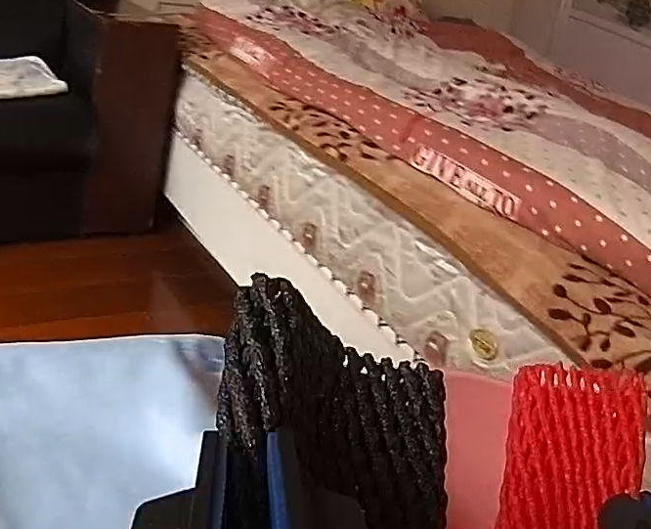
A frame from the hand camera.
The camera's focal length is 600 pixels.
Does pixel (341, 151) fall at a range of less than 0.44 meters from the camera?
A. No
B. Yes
A
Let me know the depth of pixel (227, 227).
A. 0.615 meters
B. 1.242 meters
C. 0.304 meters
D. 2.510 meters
B
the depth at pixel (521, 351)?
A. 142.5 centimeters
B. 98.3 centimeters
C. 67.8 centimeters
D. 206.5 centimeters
C
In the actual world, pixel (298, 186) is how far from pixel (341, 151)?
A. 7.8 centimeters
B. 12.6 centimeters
B
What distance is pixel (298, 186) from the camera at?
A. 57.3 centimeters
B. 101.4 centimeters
B
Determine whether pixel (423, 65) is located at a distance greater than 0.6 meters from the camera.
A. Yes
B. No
A
